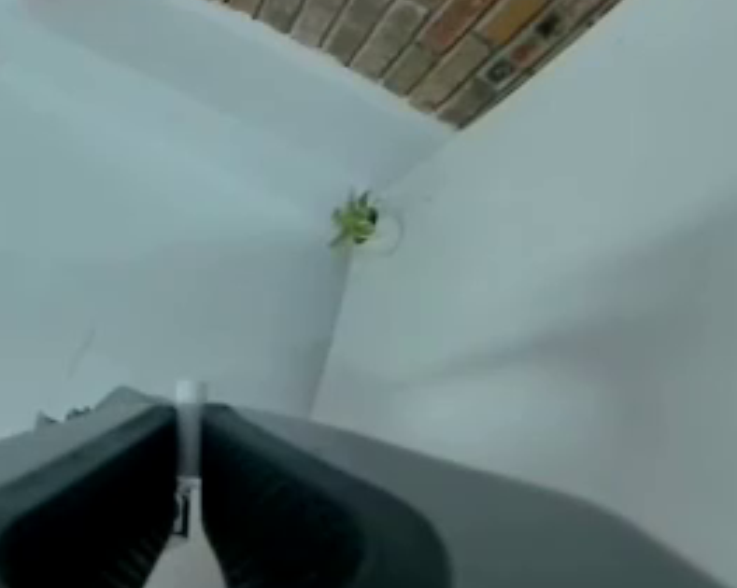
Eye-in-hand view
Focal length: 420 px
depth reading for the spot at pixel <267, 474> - 3 inches
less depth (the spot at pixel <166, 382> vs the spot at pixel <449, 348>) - The spot at pixel <449, 348>
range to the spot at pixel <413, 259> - 21 inches
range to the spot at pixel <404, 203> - 23 inches
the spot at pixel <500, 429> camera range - 14 inches
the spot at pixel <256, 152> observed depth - 24 inches
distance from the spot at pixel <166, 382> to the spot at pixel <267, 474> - 22 inches
